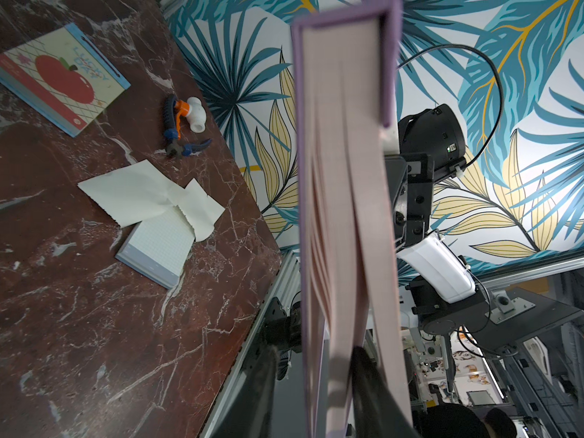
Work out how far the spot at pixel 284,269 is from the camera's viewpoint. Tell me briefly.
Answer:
It's 78 cm away.
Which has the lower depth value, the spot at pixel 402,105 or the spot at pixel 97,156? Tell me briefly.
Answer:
The spot at pixel 97,156.
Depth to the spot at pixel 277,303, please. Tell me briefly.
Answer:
66 cm or so.
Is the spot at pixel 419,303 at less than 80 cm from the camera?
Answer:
Yep.
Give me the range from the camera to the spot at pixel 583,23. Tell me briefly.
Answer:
Somewhere near 46 cm.
